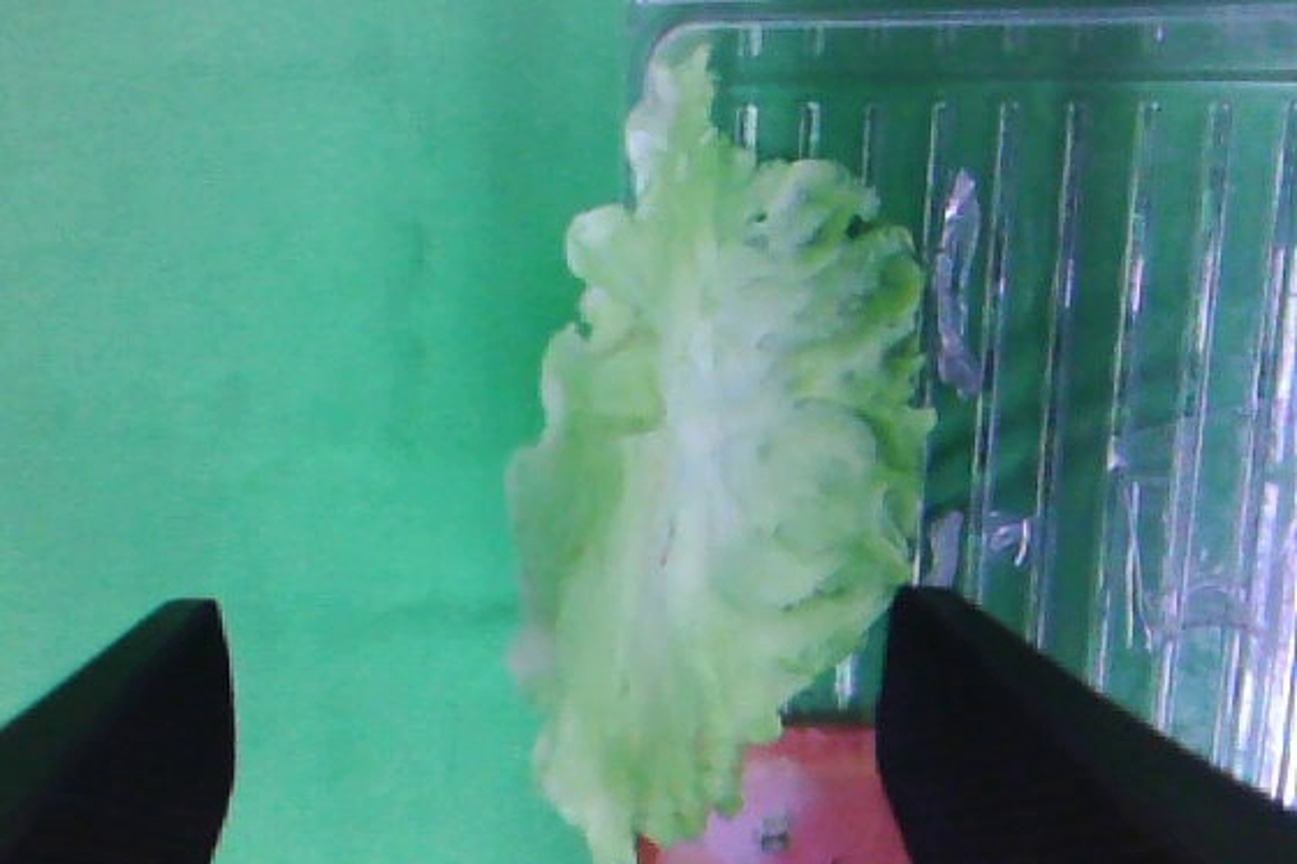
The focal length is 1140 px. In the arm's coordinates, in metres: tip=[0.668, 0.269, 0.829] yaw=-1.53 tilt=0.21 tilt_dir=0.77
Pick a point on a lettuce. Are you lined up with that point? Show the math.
Lettuce: at (719, 485)
Going straight down, the gripper lands at: (566, 614)
Offset right in the picture ≈ 0.020 m
Offset up in the picture ≈ -0.001 m
Picture right, in the arm's axes = (cos(yaw), sin(yaw)) = (cos(-1.53), sin(-1.53)) = (0.041, -0.999)
Picture up, in the arm's axes = (-sin(yaw), cos(yaw)) = (0.999, 0.041)
Move = offset right * picture right + offset up * picture up = 0.020 * (0.041, -0.999) + (-0.001) * (0.999, 0.041) = (0.000, -0.020) m
Goal = tip + move = (0.668, 0.269) + (0.000, -0.020) = (0.668, 0.249) m
Distance to move = sqrt(0.000^2 + (-0.020)^2) = 0.02000 m
Lined up (within 0.02 m)? 0.02000 >= 0.02, so no
